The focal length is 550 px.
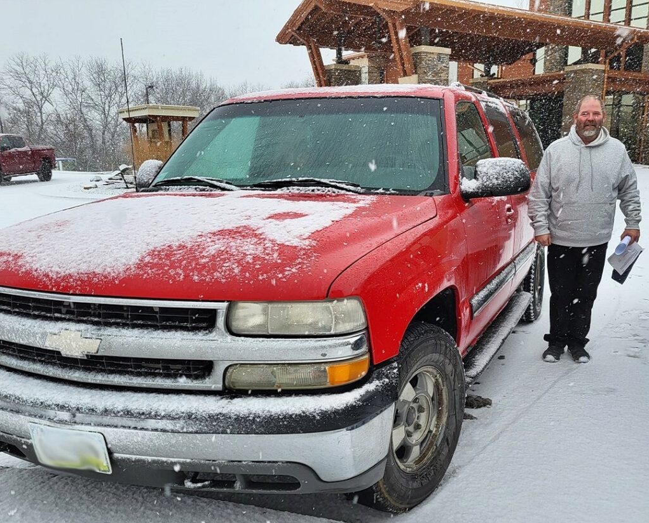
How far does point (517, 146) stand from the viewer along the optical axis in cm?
447

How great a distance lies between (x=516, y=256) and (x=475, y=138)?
1015 millimetres

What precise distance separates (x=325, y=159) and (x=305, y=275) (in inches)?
52.2

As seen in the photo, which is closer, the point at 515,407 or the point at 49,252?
the point at 49,252

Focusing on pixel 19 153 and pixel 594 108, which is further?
pixel 19 153

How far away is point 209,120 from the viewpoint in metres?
3.68

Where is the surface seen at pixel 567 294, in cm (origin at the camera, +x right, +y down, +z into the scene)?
(182, 25, 414)

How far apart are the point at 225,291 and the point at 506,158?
1814 millimetres

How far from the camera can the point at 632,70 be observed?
23509 mm

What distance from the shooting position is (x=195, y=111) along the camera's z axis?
15.8 meters

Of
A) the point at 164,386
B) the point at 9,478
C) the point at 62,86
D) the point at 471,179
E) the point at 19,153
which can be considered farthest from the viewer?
the point at 62,86

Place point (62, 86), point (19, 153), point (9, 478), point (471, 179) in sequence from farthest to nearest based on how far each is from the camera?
point (62, 86)
point (19, 153)
point (471, 179)
point (9, 478)

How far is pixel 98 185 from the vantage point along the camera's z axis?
62.0 ft

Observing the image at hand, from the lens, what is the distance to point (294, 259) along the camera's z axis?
1836 mm

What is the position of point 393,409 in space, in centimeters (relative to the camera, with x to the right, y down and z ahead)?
(24, 51, 189)

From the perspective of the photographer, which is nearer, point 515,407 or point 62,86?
point 515,407

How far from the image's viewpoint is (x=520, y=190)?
2.99 metres

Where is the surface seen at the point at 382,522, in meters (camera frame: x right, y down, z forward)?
(0.24, 1.06, 2.25)

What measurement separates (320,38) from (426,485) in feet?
59.7

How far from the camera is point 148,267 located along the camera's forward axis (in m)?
1.85

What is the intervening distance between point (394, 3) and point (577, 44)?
7.56 metres

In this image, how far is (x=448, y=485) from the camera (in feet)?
8.16

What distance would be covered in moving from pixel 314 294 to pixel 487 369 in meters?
2.62
